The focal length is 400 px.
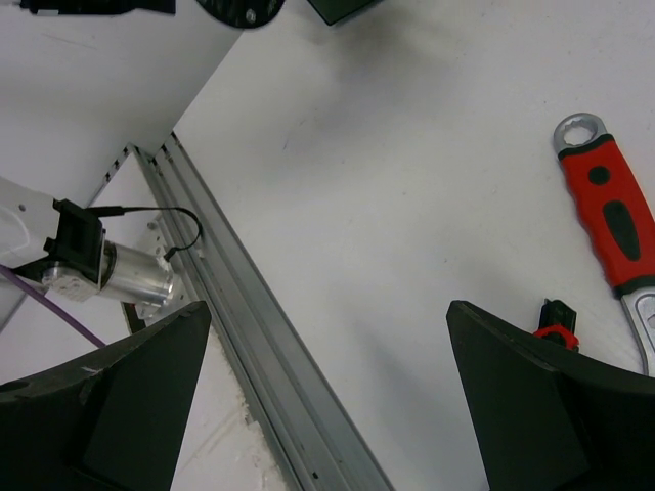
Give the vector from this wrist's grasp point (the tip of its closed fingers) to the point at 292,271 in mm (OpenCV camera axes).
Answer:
(-39, 0, 260)

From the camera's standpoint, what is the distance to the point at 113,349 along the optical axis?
0.326 ft

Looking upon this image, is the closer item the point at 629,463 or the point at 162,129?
the point at 629,463

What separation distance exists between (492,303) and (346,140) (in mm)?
226

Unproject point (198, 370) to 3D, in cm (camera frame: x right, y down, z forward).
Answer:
(-4.7, 4.3, 13.9)

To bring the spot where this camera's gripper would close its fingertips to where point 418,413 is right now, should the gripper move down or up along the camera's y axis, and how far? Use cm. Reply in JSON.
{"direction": "down", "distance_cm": 9.8}

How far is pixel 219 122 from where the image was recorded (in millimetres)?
581

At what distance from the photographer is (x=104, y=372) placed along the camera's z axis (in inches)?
3.31

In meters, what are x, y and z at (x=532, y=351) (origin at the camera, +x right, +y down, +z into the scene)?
(0.047, 0.024, 0.094)

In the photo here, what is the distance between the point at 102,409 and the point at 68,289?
1.334 feet

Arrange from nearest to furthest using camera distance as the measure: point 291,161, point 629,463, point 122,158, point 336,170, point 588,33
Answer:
point 629,463 < point 588,33 < point 336,170 < point 291,161 < point 122,158

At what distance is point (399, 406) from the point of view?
0.303m

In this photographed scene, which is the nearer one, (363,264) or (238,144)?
(363,264)

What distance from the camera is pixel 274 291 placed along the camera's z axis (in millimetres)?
415

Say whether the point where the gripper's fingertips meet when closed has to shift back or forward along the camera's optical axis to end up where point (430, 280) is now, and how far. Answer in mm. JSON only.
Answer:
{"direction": "forward", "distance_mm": 171}

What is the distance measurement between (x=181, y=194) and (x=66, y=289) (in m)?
0.227

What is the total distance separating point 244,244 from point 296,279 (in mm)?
98

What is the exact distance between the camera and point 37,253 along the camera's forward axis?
0.375 m

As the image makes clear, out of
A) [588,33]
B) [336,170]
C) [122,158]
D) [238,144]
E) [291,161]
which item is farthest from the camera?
[122,158]

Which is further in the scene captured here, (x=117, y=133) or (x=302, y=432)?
(x=117, y=133)

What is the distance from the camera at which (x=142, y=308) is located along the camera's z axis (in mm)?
513

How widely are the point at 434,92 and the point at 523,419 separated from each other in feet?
1.114

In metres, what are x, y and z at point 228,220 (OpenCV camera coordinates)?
(-0.128, -0.034, 0.497)

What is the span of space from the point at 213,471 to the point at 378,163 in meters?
0.332

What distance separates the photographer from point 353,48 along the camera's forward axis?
0.459 m

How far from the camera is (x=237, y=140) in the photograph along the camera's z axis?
1.763ft

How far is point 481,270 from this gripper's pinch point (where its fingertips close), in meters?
0.188
